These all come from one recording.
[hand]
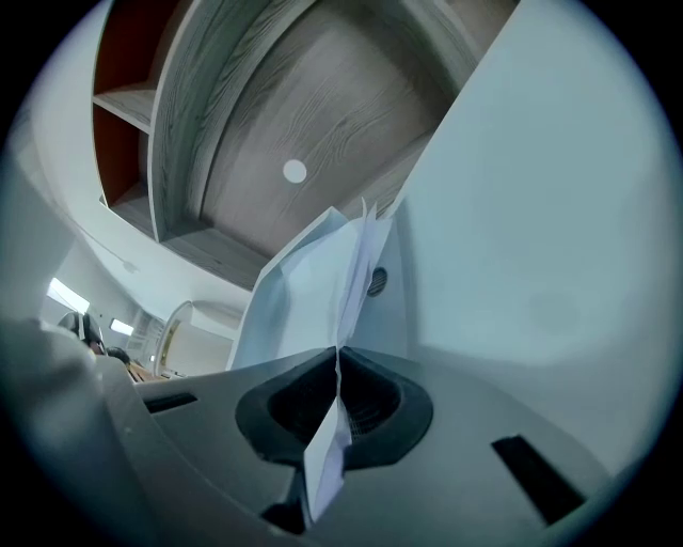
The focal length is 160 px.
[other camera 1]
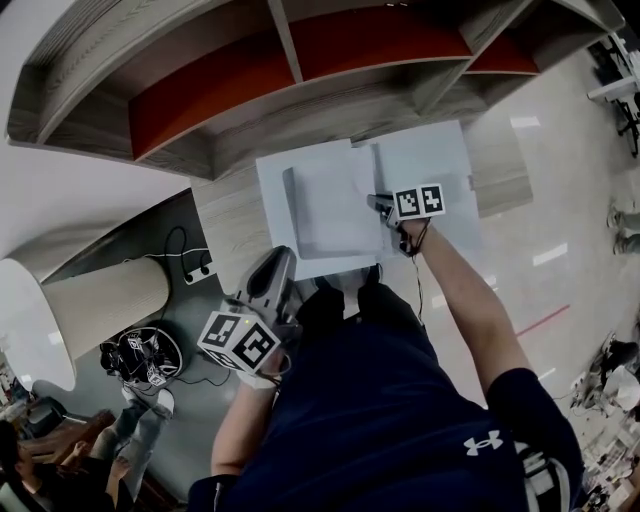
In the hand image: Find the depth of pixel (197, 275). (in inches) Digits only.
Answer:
25.9
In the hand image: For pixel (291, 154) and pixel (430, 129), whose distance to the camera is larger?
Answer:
pixel (291, 154)
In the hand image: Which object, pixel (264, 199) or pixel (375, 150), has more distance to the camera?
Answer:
pixel (264, 199)
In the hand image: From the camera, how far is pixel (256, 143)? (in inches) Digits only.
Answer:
9.4
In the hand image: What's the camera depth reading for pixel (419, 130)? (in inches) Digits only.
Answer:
8.3
